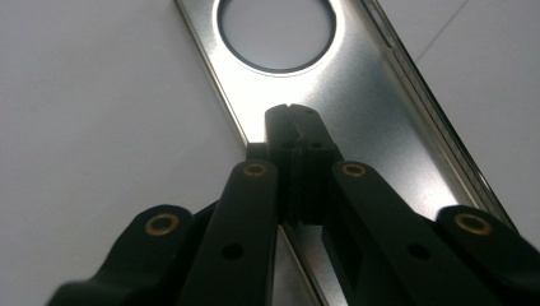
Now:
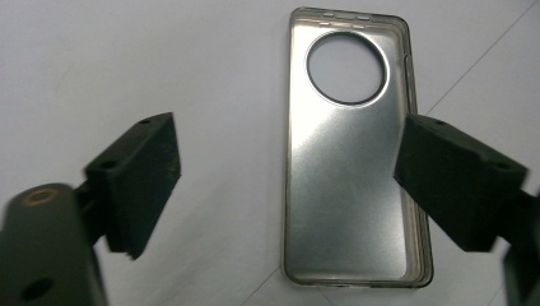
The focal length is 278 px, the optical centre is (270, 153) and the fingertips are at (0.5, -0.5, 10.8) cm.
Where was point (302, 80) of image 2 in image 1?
[225, 58]
